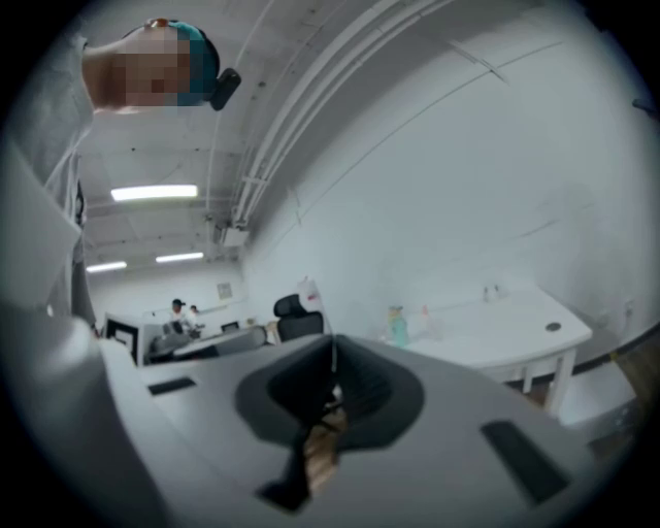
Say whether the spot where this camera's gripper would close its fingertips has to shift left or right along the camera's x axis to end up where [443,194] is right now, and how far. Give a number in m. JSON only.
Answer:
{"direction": "right", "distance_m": 0.727}

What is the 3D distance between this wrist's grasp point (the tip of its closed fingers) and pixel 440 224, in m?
1.092

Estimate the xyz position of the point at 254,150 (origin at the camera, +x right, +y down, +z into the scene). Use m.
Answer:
(-1.284, -1.837, 2.108)

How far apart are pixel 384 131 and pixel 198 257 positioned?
6206mm

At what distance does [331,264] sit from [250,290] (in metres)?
4.332

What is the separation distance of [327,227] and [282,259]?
129.9 centimetres

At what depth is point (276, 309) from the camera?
4.298ft

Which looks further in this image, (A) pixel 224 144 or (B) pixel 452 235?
(A) pixel 224 144

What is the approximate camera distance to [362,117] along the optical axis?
1.117m

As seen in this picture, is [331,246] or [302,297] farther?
[302,297]

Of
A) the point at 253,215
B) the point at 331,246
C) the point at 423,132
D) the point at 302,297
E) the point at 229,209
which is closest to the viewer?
the point at 423,132

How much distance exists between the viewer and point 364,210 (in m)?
1.302

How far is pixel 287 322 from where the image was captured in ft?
4.350

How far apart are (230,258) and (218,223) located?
2970 mm

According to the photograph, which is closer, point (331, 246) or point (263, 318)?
point (331, 246)

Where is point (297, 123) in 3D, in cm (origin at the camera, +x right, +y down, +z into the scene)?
(-33.2, -134.2, 121.0)

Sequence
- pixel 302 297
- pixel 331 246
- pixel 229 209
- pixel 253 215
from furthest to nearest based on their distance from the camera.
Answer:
pixel 253 215
pixel 229 209
pixel 302 297
pixel 331 246

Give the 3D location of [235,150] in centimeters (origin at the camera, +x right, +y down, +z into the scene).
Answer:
(-162.2, -187.1, 205.7)

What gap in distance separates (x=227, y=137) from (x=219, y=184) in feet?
3.550

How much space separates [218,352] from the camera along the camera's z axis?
0.120 metres

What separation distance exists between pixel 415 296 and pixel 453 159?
982mm

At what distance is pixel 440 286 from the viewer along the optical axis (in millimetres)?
926

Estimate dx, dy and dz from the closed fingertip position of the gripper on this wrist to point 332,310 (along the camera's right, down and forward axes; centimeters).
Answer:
(1.9, 55.1, 170.6)

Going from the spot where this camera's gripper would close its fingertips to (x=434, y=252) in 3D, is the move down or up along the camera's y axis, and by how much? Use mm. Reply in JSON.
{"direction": "up", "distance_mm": 110}

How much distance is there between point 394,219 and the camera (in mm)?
1117

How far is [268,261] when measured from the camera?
3.161m

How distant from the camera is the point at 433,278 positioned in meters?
0.960
